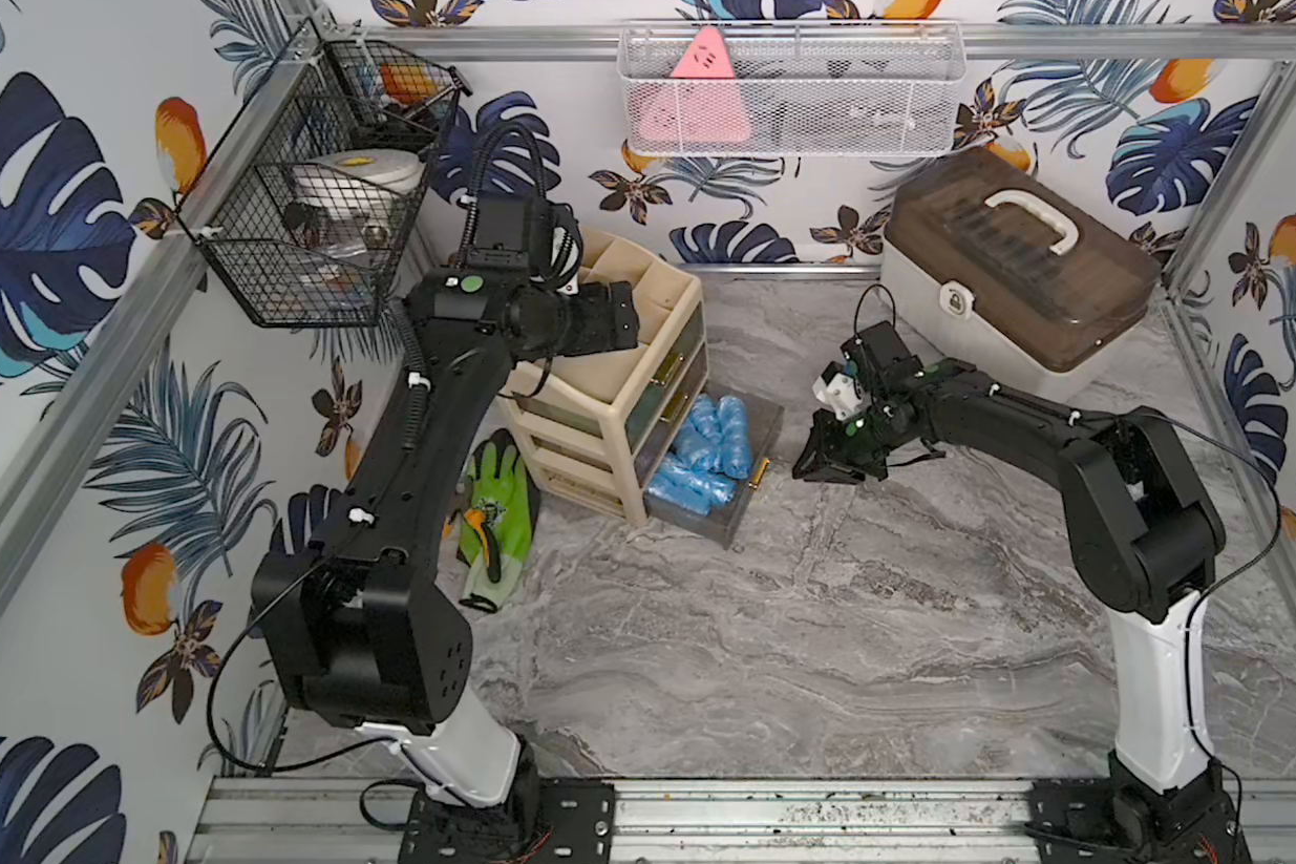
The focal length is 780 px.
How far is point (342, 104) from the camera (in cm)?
97.5
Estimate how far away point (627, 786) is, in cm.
79.2
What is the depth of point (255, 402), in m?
0.857
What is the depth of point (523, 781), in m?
0.674
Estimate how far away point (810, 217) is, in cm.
122.6
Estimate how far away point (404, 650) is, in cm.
44.3
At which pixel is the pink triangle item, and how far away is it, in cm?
(702, 88), 94.3 cm
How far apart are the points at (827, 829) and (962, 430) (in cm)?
42.0
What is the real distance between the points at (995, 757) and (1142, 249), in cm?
83.6
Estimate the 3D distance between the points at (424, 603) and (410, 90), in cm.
75.7
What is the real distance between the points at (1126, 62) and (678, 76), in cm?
57.4
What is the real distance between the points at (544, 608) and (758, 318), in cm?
51.1
